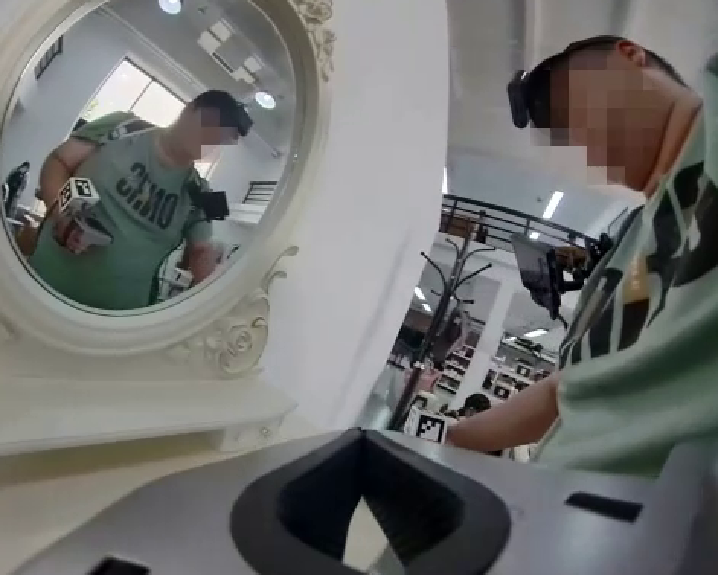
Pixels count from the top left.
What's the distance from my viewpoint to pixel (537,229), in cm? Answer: 378.1 centimeters
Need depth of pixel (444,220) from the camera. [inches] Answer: 155.8 inches
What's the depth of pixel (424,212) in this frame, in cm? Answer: 143.4 centimeters
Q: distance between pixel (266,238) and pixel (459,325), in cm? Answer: 96.5 centimeters
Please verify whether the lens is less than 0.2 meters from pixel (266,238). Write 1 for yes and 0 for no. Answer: 0
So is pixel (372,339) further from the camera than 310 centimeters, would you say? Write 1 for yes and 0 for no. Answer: 0
